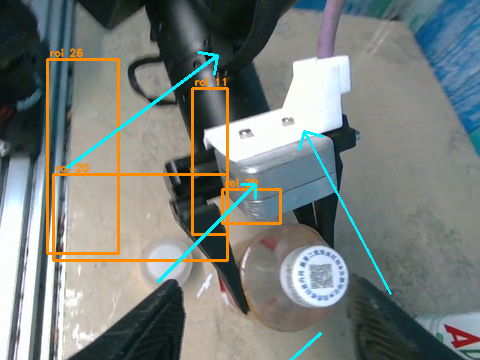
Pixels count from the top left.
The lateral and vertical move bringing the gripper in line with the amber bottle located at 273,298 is 0 cm to the right and 7 cm down.
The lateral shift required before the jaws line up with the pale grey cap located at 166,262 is 11 cm to the left.
